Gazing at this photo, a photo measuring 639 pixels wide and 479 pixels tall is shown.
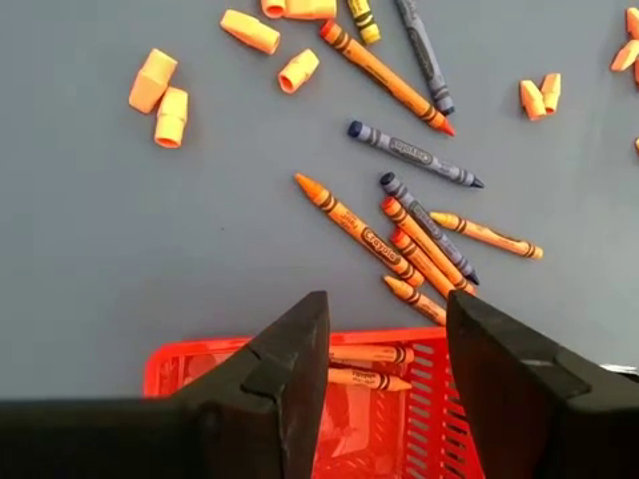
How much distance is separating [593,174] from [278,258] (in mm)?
232

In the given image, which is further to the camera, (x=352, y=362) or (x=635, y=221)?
(x=635, y=221)

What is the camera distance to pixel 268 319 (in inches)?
8.39

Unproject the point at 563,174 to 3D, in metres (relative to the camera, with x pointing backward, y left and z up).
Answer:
(-0.280, -0.165, 0.044)

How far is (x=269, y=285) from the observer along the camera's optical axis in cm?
21.2

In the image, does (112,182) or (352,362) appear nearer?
(112,182)

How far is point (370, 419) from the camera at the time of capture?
0.237m

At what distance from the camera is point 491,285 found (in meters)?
0.265

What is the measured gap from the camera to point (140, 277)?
19.0cm

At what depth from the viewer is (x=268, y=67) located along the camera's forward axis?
202 millimetres

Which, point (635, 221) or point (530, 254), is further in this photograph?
point (635, 221)

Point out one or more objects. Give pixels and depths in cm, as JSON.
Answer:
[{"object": "red basket", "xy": [377, 433], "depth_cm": 23.9}]

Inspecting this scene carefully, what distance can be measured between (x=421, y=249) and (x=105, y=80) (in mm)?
168

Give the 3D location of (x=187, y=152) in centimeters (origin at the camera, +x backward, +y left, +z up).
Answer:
(-19.3, 5.7, 3.8)

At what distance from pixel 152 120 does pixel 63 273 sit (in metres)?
0.071

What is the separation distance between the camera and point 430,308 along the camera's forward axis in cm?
24.2

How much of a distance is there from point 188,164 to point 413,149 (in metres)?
0.113

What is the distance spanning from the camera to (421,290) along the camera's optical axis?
243mm
